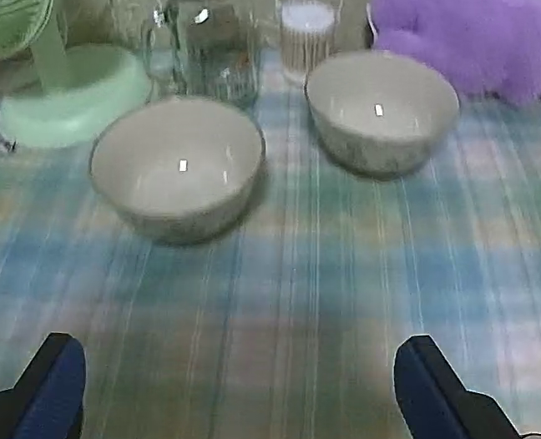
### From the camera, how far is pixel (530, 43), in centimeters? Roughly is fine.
45

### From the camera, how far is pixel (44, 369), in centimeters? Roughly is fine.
10

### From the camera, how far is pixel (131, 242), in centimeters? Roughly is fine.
39

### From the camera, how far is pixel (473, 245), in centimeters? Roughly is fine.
38

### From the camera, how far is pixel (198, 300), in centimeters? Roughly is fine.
35

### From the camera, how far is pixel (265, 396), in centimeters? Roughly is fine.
31

